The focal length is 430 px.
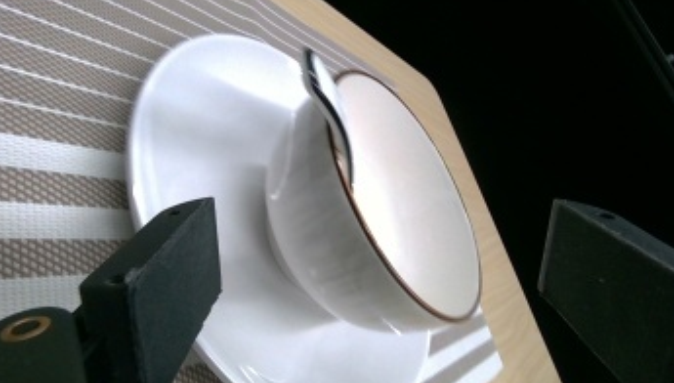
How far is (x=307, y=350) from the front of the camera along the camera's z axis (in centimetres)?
18.3

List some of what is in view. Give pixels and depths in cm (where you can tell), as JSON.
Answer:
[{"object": "saucer", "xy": [213, 96], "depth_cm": 20.1}, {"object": "bowl", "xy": [370, 223]}, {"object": "spoon", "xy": [325, 106]}]

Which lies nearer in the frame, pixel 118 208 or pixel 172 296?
pixel 172 296

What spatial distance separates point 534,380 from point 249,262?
36.9 cm

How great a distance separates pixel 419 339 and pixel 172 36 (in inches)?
8.19

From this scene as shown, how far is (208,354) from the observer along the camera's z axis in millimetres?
131

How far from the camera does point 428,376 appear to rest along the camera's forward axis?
264 millimetres

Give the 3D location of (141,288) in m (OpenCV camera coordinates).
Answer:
(-0.030, 0.015, 0.066)

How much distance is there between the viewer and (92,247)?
13.6 cm

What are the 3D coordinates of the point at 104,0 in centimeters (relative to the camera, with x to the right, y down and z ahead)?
(-10.1, -8.3, 18.5)

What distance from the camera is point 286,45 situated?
0.985 ft

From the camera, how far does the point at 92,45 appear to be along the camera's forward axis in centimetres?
17.0

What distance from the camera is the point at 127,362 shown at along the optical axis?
66 mm

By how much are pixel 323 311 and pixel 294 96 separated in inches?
5.01

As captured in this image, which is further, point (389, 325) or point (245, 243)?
point (245, 243)

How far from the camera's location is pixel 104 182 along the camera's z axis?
14.9 centimetres

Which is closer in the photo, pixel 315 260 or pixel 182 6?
pixel 315 260

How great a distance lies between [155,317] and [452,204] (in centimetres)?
18.0
